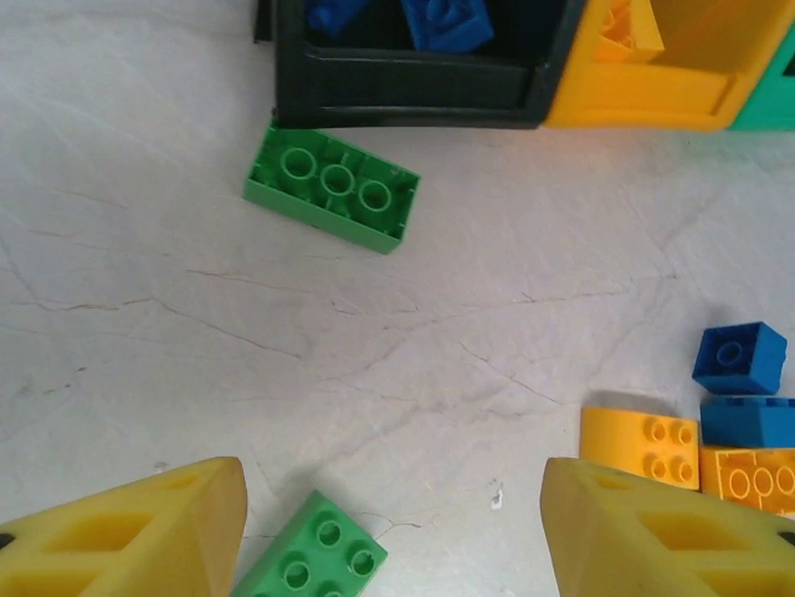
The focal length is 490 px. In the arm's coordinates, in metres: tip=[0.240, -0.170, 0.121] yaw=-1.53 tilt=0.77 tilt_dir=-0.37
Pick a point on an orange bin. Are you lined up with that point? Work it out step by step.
Orange bin: pixel (680, 49)
Where the gripper would land if it went straight down: (295, 451)
Offset right in the picture ≈ 0.199 m
Offset up in the picture ≈ 0.212 m
Picture right, in the arm's axes = (cos(yaw), sin(yaw)) = (cos(-1.53), sin(-1.53)) = (0.041, -0.999)
Picture up, in the arm's axes = (-sin(yaw), cos(yaw)) = (0.999, 0.041)
Move = offset right · picture right + offset up · picture up = 0.199 · (0.041, -0.999) + 0.212 · (0.999, 0.041) = (0.220, -0.190) m
Goal = tip + move = (0.240, -0.170) + (0.220, -0.190) = (0.460, -0.360) m
Length of the move = √(0.220² + (-0.190)²) = 0.291 m
Lined up (within 0.02 m)? 0.291 ≥ 0.02, so no
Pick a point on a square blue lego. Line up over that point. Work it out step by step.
Square blue lego: pixel (740, 357)
Where the gripper would land if it went straight down: (295, 451)
Offset right in the picture ≈ 0.216 m
Offset up in the picture ≈ 0.041 m
Picture right, in the arm's axes = (cos(yaw), sin(yaw)) = (cos(-1.53), sin(-1.53)) = (0.041, -0.999)
Picture up, in the arm's axes = (-sin(yaw), cos(yaw)) = (0.999, 0.041)
Move = offset right · picture right + offset up · picture up = 0.216 · (0.041, -0.999) + 0.041 · (0.999, 0.041) = (0.050, -0.214) m
Goal = tip + move = (0.240, -0.170) + (0.050, -0.214) = (0.290, -0.384) m
Length of the move = √(0.050² + (-0.214)²) = 0.220 m
Lined up before moving (within 0.02 m)? 0.220 ≥ 0.02, so no
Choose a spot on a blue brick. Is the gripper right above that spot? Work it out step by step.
Blue brick: pixel (733, 422)
Where the gripper would land if it went straight down: (295, 451)
Offset right in the picture ≈ 0.213 m
Offset up in the picture ≈ 0.009 m
Picture right, in the arm's axes = (cos(yaw), sin(yaw)) = (cos(-1.53), sin(-1.53)) = (0.041, -0.999)
Picture up, in the arm's axes = (-sin(yaw), cos(yaw)) = (0.999, 0.041)
Move = offset right · picture right + offset up · picture up = 0.213 · (0.041, -0.999) + 0.009 · (0.999, 0.041) = (0.018, -0.212) m
Goal = tip + move = (0.240, -0.170) + (0.018, -0.212) = (0.258, -0.382) m
Length of the move = √(0.018² + (-0.212)²) = 0.213 m
Lined up (within 0.02 m)? 0.213 ≥ 0.02, so no
